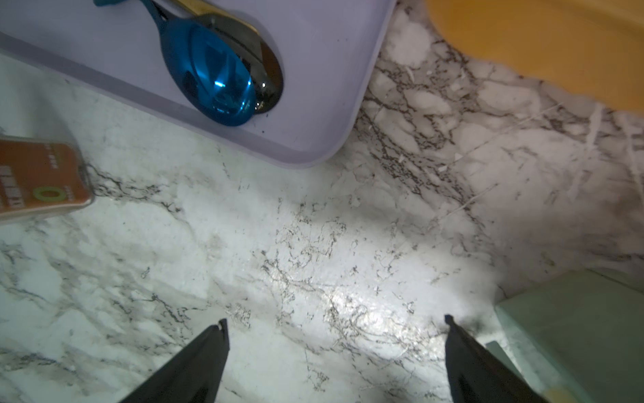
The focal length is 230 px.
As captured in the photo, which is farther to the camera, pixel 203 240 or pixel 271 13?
pixel 203 240

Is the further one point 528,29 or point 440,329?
point 440,329

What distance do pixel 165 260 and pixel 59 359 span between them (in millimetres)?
135

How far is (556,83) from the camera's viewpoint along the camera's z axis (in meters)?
0.115

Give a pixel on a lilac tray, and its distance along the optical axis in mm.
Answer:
(314,104), 135 mm

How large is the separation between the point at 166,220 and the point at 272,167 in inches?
3.30

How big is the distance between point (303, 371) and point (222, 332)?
95 mm

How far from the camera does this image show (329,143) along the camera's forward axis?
135mm

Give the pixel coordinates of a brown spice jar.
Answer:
[37,175]

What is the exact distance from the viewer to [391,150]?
13.3 centimetres

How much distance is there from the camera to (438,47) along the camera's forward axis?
122 millimetres

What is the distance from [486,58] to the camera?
11.9 centimetres

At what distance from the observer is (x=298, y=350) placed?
159 mm

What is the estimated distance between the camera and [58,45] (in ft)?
0.495

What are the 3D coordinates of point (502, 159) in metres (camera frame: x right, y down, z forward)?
(0.101, -0.022, 0.124)

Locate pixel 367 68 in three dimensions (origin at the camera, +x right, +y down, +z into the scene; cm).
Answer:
(2.4, -6.6, 12.1)

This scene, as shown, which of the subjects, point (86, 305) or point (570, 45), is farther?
point (86, 305)

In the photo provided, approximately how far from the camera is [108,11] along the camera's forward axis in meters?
0.145

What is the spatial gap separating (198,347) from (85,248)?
16.4 centimetres
